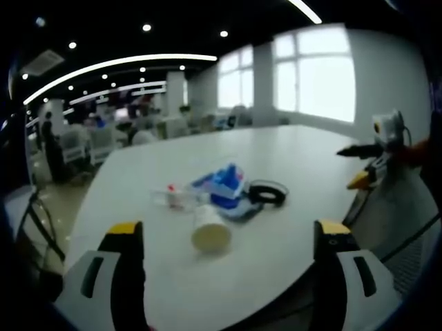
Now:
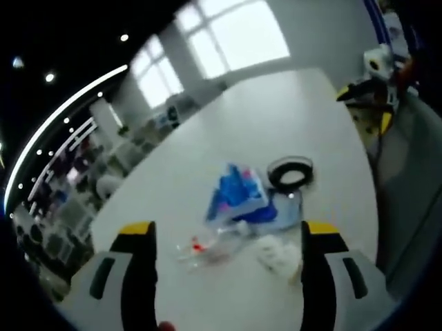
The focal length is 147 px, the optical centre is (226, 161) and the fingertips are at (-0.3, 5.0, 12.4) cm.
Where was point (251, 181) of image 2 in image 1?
[238, 182]
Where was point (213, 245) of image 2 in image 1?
[179, 193]
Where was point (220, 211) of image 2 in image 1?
[203, 185]
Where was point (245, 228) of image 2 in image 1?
[206, 200]
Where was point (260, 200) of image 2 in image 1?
[232, 192]
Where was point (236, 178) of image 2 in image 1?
[229, 173]
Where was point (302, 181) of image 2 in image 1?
[270, 199]
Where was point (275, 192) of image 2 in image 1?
[246, 196]
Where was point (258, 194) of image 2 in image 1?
[234, 189]
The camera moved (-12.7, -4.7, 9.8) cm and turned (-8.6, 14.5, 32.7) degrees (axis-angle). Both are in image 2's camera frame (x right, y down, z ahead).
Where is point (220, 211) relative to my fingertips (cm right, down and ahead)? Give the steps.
Same point in image 1: (203, 185)
Lens distortion: small
With the camera's turn undone = (203, 185) rotated by (8.6, -14.5, -32.7) degrees = (177, 184)
Shift in x = 177 - 220 = -43 px
Pixels from centre = 177 - 226 = -49 px
Depth = (focal length * move right - pixels from centre * move ahead) / shift = (147 * (-12.7) - (-49) * 9.8) / (-43) = (-1866.9 - (-480.2)) / (-43) = -1386.7 / (-43) = 32.2 cm
Right of the camera ≈ -1.4 cm
Down from the camera ≈ 11.4 cm
From the fingertips = (right, down, depth) - fingertips = (-1.4, 11.4, 32.2) - (-0.3, 5.0, 12.4) = (-1.1, 6.4, 19.8) cm
Between the fingers? no
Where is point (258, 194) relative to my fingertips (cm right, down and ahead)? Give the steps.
Same point in image 1: (234, 189)
Lens distortion: small
With the camera's turn undone = (234, 189) rotated by (8.6, -14.5, -32.7) degrees = (206, 169)
Shift in x = 206 - 258 = -52 px
Pixels from centre = 206 - 226 = -20 px
Depth = (focal length * move right - pixels from centre * move ahead) / shift = (147 * (-12.7) - (-20) * 9.8) / (-52) = (-1866.9 - (-196)) / (-52) = -1670.9 / (-52) = 32.1 cm
Right of the camera ≈ 7.2 cm
Down from the camera ≈ 7.5 cm
From the fingertips = (right, down, depth) - fingertips = (7.2, 7.5, 32.1) - (-0.3, 5.0, 12.4) = (7.5, 2.5, 19.7) cm
Between the fingers? no
